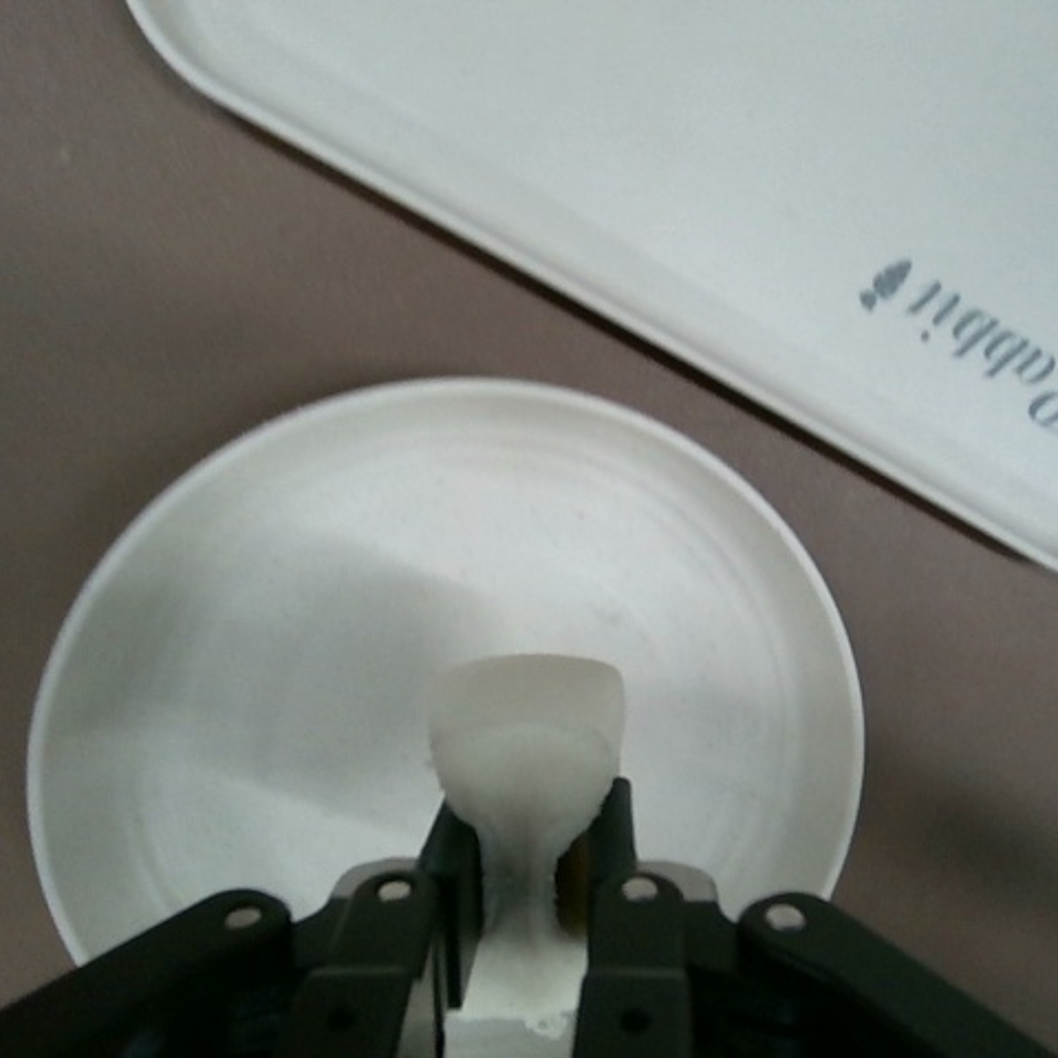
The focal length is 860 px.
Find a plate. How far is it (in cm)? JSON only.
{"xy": [214, 664], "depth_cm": 20.2}
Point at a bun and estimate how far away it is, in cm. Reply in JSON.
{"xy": [525, 761], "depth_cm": 13.4}
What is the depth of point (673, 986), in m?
0.091
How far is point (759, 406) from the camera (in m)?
0.224
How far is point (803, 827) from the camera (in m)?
0.233
